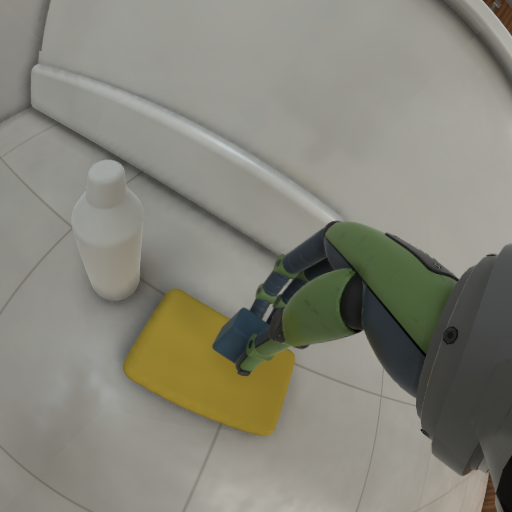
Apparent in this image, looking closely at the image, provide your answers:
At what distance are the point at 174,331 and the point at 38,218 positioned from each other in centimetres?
28.7

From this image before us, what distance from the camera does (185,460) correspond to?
17.4 cm

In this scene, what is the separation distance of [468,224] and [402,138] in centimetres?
19.1

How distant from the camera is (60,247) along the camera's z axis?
0.232 m

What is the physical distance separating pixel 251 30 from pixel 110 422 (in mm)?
493

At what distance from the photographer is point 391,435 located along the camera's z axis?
0.303 metres

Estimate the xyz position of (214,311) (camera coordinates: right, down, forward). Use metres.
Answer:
(-0.052, 0.070, 0.271)

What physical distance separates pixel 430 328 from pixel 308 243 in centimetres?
10.2

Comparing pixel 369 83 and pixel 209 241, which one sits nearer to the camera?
pixel 369 83

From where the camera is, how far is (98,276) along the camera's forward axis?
7.30 inches

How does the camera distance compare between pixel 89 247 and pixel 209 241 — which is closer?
pixel 89 247

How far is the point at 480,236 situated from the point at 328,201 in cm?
29.3

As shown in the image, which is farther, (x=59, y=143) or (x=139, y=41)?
(x=59, y=143)

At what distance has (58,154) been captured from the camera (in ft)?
0.965

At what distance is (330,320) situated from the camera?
0.080 meters

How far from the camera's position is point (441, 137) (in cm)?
19.0

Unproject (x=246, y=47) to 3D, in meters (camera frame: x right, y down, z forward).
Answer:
(-0.012, -0.264, 0.195)

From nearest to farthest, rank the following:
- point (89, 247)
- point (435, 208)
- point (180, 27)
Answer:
1. point (89, 247)
2. point (180, 27)
3. point (435, 208)

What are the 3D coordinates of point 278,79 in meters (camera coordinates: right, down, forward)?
(0.028, -0.222, 0.219)

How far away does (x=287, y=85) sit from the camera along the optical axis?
221 mm

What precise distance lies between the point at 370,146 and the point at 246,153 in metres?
0.176

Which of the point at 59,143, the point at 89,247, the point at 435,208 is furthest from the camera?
the point at 59,143

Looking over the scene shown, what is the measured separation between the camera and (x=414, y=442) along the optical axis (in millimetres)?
311
